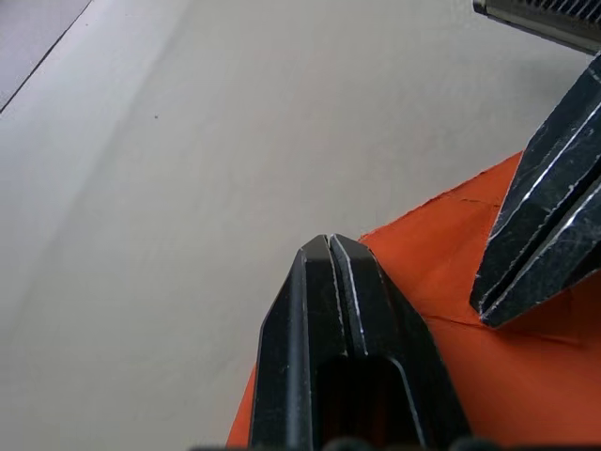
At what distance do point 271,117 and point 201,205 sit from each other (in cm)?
3.9

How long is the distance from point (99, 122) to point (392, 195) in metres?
0.11

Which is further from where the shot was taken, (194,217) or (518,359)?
(194,217)

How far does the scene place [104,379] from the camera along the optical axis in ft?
0.30

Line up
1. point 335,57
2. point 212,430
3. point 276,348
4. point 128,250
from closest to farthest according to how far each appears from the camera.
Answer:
point 276,348
point 212,430
point 128,250
point 335,57

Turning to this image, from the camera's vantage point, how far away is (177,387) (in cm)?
8.8

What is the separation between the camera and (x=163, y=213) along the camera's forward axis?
11.5 cm

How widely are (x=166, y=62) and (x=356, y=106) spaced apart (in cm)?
8.1

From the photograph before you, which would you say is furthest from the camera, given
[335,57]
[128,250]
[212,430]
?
[335,57]

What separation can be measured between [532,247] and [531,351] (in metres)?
0.03

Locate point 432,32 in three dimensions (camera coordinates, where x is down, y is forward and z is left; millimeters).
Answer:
(-70, 134, -48)

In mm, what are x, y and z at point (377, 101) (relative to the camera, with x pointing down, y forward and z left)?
(-41, 123, -25)

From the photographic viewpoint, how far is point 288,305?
6.9 centimetres

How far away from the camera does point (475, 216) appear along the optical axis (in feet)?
0.32

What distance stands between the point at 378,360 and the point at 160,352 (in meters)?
0.06

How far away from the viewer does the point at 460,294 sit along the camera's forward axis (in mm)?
89

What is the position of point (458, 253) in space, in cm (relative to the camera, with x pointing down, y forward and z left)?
(0.7, 9.6, -4.1)

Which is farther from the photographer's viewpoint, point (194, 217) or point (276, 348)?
point (194, 217)

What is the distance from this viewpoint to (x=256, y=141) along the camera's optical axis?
4.85 inches

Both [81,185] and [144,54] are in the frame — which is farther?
[144,54]

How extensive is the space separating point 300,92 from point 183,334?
0.09 metres

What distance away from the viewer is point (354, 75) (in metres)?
0.13

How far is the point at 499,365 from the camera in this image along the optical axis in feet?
0.26
